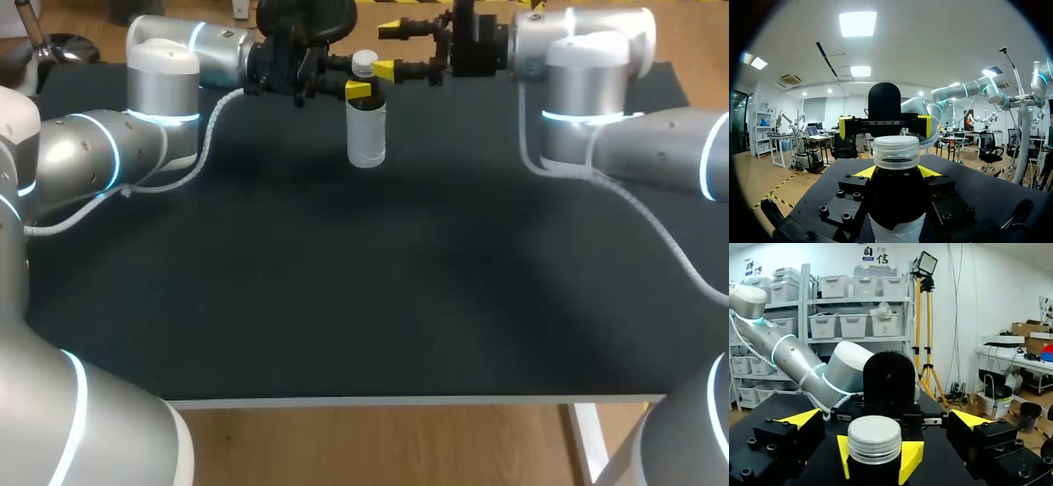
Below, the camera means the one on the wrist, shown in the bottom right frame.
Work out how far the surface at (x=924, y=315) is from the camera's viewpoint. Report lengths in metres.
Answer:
approx. 2.217m
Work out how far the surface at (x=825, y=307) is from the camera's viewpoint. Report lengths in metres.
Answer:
approx. 2.077m
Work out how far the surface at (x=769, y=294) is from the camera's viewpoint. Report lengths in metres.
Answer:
approx. 1.548m
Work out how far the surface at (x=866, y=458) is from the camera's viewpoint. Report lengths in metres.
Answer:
approx. 0.107m
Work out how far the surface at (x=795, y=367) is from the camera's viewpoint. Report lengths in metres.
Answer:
approx. 0.374m
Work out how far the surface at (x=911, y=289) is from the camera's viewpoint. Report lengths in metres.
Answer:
approx. 1.806m
